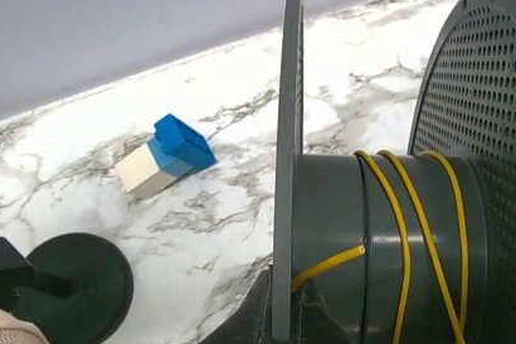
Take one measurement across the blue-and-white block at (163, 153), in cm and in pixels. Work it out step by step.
True span ≈ 8.2 cm
Opposite edges: (119, 176), (199, 135)
Apparent span = √((199 - 119)² + (176 - 135)²) = 90 px
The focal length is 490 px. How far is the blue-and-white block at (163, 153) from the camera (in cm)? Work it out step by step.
Depth = focal length × true span / apparent span = 490 × 8.2 / 90 = 44.6 cm
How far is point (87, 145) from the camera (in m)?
0.50
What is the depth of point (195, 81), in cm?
51.9
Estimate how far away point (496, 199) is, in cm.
15.8
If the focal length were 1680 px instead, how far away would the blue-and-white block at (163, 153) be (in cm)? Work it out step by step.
Depth = focal length × true span / apparent span = 1680 × 8.2 / 90 = 153.1 cm
